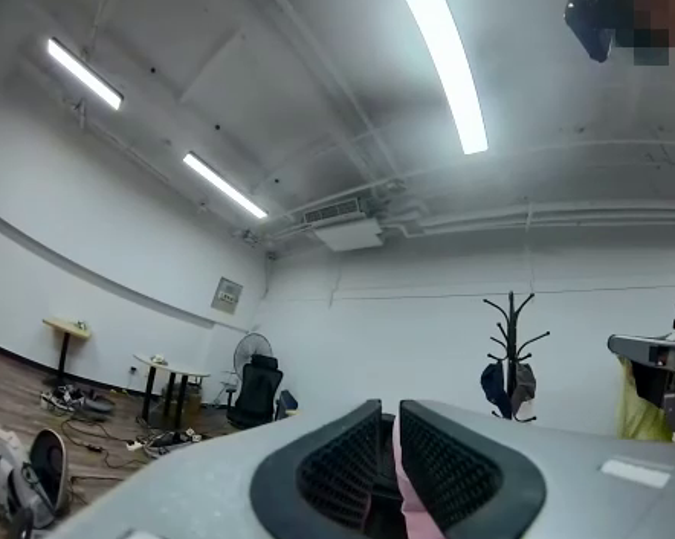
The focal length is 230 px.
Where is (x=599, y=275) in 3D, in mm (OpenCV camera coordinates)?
(2696, -2, 1457)

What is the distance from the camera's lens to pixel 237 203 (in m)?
3.82

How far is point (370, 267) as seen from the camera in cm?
342.8

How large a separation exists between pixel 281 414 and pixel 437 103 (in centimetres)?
365.1

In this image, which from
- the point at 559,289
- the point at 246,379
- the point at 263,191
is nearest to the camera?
the point at 559,289

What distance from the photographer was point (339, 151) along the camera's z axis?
9.132 ft

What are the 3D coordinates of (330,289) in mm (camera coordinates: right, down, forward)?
(-115, 316, 3727)

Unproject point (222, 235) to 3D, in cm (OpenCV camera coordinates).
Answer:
(-215.8, -63.6, 427.9)

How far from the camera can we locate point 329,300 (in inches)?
143.10

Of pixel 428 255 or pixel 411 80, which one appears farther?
pixel 428 255

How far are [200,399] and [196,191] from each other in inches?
131.69

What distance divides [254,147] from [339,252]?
2067 mm

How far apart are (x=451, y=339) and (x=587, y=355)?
56.56 inches

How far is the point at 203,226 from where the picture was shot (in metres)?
4.01

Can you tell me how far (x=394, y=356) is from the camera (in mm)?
2558

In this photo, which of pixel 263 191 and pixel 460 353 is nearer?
pixel 460 353

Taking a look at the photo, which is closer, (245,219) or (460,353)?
(460,353)

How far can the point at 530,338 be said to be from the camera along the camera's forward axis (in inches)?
67.23

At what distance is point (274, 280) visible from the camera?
4.84m

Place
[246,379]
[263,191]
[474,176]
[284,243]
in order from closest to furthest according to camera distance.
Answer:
[474,176] < [246,379] < [263,191] < [284,243]

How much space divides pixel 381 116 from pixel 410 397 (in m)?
3.10

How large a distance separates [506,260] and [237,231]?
4.26m

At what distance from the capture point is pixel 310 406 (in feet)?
9.66
